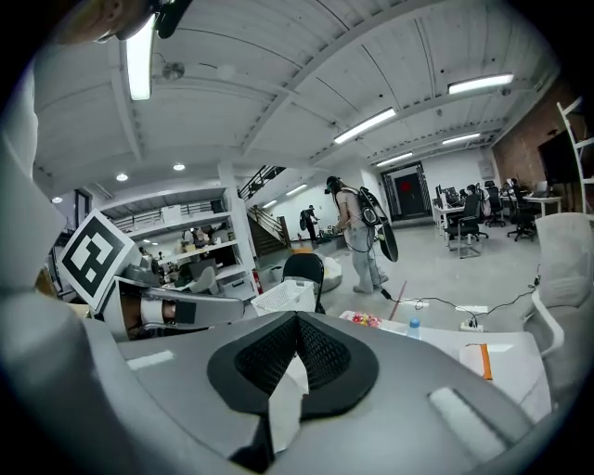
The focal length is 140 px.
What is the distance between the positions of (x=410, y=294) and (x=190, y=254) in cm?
266.9

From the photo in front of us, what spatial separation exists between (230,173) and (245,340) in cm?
294.4

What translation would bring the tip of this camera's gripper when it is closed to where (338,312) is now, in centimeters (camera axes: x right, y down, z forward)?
(46.4, 71.4, 132.0)

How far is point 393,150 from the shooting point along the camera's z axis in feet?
11.455

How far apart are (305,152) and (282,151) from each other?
66.2 cm

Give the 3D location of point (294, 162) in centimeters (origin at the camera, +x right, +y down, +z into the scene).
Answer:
(-5.7, -211.9, 342.5)

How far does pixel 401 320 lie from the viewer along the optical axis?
99.3 centimetres

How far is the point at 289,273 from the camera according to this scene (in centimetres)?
113.6

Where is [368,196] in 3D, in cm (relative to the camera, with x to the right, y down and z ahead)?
(76.6, -49.4, 135.7)

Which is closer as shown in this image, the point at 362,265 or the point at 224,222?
the point at 362,265

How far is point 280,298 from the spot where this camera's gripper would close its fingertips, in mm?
933

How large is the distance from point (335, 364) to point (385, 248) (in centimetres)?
144.4

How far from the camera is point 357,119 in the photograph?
6.946 feet

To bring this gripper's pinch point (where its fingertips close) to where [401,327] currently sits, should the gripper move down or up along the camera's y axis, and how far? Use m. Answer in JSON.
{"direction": "down", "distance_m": 0.353}

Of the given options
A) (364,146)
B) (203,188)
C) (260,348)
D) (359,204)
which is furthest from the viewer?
(364,146)

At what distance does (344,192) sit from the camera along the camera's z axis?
1.437 metres

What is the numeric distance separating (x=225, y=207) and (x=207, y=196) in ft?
1.185

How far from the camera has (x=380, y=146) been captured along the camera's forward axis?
3.365m

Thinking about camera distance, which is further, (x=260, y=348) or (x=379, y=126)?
(x=379, y=126)

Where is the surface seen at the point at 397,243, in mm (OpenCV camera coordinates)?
(2643, 21, 3224)

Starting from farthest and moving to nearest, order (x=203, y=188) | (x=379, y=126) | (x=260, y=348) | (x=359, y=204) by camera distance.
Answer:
(x=379, y=126), (x=203, y=188), (x=359, y=204), (x=260, y=348)

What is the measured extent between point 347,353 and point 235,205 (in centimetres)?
248.6

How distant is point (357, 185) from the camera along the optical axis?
159.84 inches

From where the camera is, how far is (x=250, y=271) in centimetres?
202.5

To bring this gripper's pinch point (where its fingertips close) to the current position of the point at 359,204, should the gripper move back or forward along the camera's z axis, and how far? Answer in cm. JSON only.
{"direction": "forward", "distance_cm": 128.3}

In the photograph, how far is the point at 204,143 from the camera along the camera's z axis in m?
1.946

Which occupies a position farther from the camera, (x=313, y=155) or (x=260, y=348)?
(x=313, y=155)
